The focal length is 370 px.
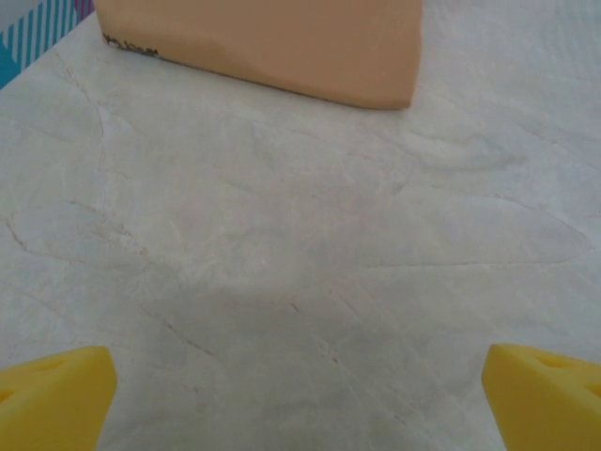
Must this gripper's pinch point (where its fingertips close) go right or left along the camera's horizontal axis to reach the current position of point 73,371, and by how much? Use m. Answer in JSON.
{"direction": "left", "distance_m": 0.048}

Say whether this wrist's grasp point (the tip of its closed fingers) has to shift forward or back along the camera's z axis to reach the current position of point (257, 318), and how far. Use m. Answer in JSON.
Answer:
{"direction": "forward", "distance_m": 0.068}

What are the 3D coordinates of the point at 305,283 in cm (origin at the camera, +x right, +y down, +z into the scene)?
(0.5, 2.6, 17.1)

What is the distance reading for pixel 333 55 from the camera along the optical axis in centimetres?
24.0

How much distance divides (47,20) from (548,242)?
41.9cm

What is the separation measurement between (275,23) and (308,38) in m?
0.03

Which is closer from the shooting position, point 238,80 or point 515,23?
point 238,80

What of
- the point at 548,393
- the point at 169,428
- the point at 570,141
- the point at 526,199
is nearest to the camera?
the point at 548,393

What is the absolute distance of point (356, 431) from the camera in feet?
0.46

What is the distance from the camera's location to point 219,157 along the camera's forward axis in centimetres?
21.2

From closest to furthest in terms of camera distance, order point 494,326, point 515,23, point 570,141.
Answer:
point 494,326, point 570,141, point 515,23

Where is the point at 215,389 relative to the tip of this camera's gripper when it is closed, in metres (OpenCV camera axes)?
(-0.032, 0.029, 0.052)

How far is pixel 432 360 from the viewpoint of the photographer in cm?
15.4

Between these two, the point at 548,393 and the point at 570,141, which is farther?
the point at 570,141

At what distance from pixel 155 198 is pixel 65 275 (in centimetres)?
5.6

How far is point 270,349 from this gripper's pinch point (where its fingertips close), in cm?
6.5

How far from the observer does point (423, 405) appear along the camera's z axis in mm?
144

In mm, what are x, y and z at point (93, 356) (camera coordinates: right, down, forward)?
(-47, 30, 85)

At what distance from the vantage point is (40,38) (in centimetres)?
31.6

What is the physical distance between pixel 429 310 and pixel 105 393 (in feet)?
0.43

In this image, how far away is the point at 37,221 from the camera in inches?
7.26

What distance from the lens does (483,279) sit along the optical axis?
6.89 inches

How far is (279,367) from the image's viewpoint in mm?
150

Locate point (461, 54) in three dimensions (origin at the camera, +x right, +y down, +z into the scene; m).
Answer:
(0.127, -0.131, 0.278)

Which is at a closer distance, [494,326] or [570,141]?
[494,326]

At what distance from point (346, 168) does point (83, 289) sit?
0.482ft

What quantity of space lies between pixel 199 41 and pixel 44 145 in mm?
113
